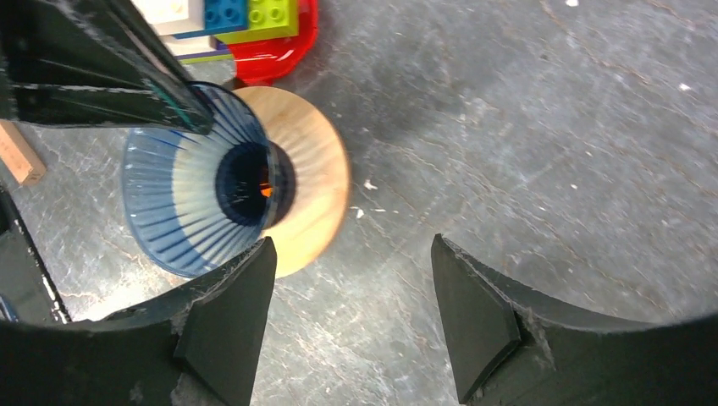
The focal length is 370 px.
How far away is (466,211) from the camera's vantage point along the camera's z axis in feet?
0.949

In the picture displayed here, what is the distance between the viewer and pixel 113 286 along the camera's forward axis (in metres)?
0.372

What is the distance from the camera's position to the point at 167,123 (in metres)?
0.184

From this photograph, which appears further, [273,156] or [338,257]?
[338,257]

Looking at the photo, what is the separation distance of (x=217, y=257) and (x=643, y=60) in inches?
12.67

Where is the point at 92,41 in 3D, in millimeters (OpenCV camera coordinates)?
(-104, -64, 143)

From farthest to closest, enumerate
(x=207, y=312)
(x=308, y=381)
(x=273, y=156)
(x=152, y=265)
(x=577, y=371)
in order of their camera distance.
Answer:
1. (x=152, y=265)
2. (x=308, y=381)
3. (x=273, y=156)
4. (x=207, y=312)
5. (x=577, y=371)

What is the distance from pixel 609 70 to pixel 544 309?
0.862 feet

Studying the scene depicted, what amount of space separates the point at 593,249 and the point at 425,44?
0.203m

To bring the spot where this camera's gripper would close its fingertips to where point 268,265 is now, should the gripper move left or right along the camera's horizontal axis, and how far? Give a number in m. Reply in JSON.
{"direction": "left", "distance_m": 0.031}

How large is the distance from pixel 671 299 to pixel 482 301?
0.852ft

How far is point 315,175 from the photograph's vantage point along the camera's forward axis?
0.217 metres

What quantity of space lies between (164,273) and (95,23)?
277 millimetres

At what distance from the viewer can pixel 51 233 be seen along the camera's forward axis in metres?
0.389

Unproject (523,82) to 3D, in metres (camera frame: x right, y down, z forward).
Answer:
(0.126, -0.093, 0.277)

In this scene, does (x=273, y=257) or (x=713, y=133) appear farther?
(x=713, y=133)

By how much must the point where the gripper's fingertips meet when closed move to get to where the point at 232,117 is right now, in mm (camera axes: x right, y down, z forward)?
(-66, -63, 47)

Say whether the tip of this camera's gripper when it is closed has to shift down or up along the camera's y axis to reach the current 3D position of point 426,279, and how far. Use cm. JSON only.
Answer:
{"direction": "down", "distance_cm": 4.5}

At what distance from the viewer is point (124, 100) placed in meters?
0.169

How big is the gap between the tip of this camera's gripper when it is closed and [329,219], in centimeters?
6.6

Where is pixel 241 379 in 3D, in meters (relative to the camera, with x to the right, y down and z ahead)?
(-0.033, 0.050, 0.105)

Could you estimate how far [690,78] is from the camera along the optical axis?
0.252m

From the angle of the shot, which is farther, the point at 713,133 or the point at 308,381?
the point at 308,381

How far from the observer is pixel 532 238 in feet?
0.914

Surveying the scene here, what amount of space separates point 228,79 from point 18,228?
0.973ft

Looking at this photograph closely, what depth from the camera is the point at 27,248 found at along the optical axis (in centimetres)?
39.5

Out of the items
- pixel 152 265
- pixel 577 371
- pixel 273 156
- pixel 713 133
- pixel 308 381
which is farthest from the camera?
pixel 152 265
